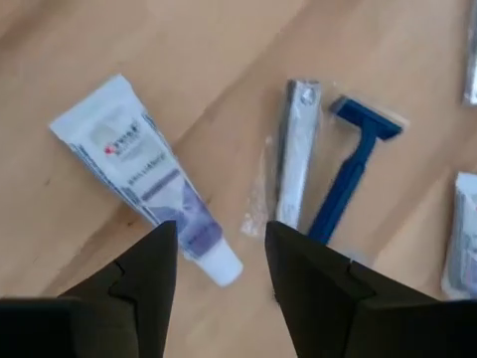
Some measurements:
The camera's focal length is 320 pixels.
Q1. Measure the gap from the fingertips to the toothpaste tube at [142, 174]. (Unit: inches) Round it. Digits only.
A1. 2

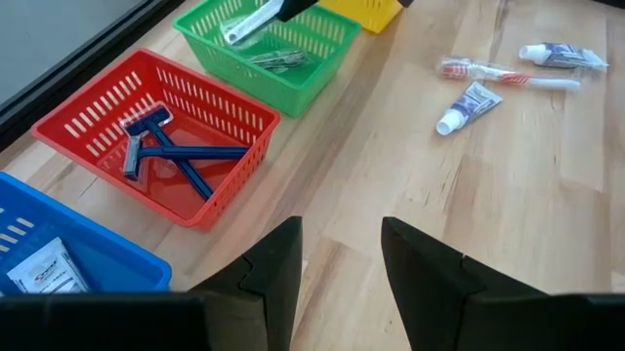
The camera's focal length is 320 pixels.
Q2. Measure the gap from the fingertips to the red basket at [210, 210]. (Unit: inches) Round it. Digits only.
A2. 6

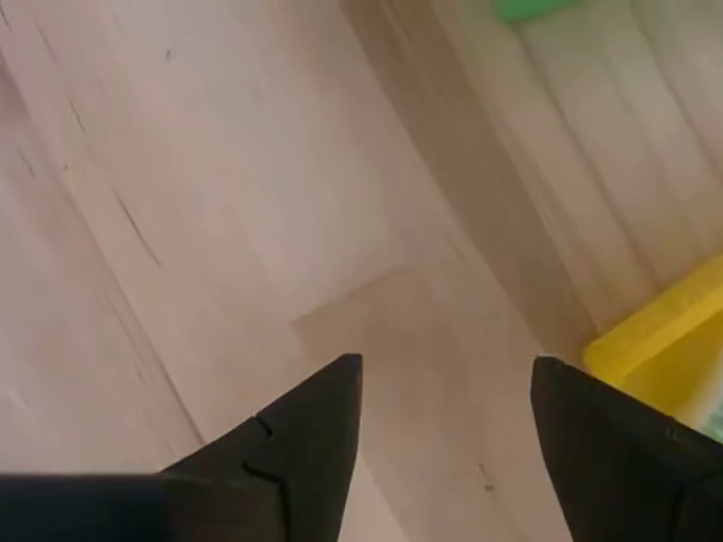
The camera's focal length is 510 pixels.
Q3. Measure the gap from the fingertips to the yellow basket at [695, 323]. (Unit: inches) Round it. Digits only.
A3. 4

